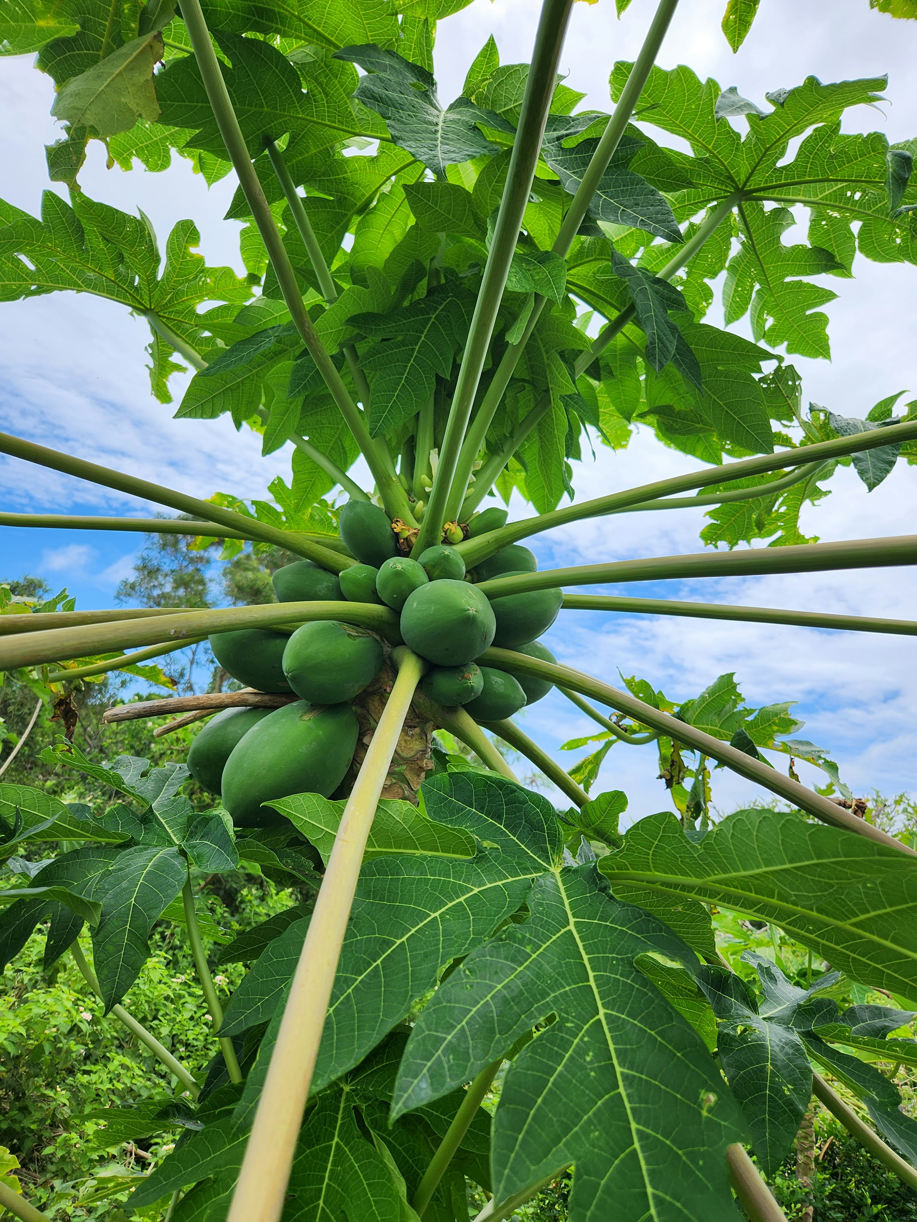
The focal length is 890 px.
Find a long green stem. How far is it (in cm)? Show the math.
Pixel: (589, 357)
Opposite edges: (462, 516), (736, 196)
Size in the image = sqrt((736 - 462)**2 + (516 - 196)**2) = 421 px
Actual size ~ 65.6 cm
Distance from the camera = focal length * actual size / size in the image = 890 * 65.6 / 421 = 138.7 cm
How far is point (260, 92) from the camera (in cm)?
113.7
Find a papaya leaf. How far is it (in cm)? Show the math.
Pixel: (415, 918)
Opposite edges: (241, 1106), (537, 796)
Size in the image = sqrt((537 - 241)**2 + (1106 - 796)**2) = 429 px
Actual size ~ 37.3 cm
Distance from the camera = focal length * actual size / size in the image = 890 * 37.3 / 429 = 77.4 cm
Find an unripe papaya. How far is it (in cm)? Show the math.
Pixel: (289, 759)
Opposite edges: (224, 805), (354, 711)
Size in the image = sqrt((354 - 224)**2 + (805 - 711)**2) = 160 px
Actual size ~ 19.1 cm
Distance from the camera = focal length * actual size / size in the image = 890 * 19.1 / 160 = 106.2 cm
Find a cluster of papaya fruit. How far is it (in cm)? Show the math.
Pixel: (359, 655)
Opposite edges: (191, 769), (532, 556)
Size in the image = sqrt((532 - 191)**2 + (769 - 556)**2) = 402 px
Actual size ~ 50.0 cm
Distance from the camera = focal length * actual size / size in the image = 890 * 50.0 / 402 = 110.7 cm
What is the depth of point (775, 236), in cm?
148.4
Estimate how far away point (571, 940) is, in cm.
75.0
